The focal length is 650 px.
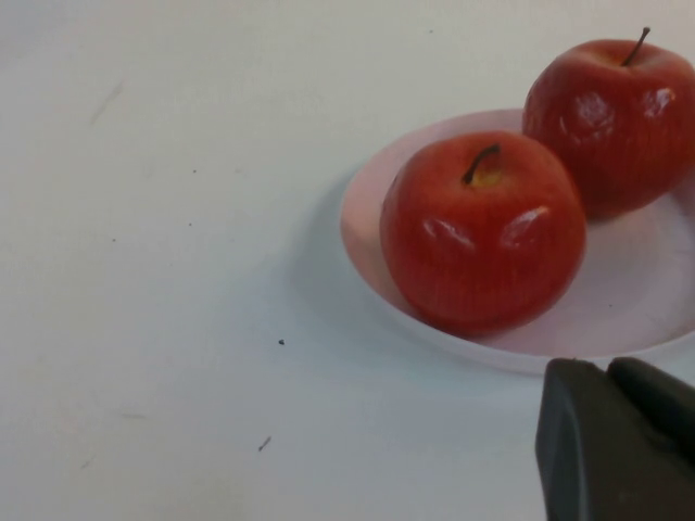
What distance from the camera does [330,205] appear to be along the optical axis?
367mm

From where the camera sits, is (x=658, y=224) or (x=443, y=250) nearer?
(x=443, y=250)

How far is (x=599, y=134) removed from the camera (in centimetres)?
28.6

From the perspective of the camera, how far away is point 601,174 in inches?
11.61

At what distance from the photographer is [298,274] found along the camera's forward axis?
0.33m

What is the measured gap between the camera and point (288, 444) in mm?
256

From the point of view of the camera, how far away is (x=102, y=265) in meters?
0.35

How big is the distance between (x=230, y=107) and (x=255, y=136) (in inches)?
1.85

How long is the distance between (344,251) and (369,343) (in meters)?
0.05

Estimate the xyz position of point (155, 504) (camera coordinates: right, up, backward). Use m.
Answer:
(-0.069, -0.087, -0.245)

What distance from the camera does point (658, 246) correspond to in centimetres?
30.8

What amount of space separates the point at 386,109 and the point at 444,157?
20.4 centimetres

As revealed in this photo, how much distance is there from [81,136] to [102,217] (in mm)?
106

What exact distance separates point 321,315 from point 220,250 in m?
0.08

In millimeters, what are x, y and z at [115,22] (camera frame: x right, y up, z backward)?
(-211, 230, -613)

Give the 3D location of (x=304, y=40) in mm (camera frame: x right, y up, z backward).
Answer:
(-32, 186, -536)

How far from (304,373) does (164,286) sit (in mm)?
98

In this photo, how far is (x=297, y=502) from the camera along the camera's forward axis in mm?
238

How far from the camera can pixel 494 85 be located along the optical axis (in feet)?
1.45

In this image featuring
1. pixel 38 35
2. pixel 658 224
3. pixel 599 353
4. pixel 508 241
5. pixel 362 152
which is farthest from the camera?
pixel 38 35

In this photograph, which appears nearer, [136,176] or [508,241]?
[508,241]

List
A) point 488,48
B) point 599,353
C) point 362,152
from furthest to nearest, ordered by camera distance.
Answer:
1. point 488,48
2. point 362,152
3. point 599,353

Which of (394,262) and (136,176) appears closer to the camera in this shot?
(394,262)
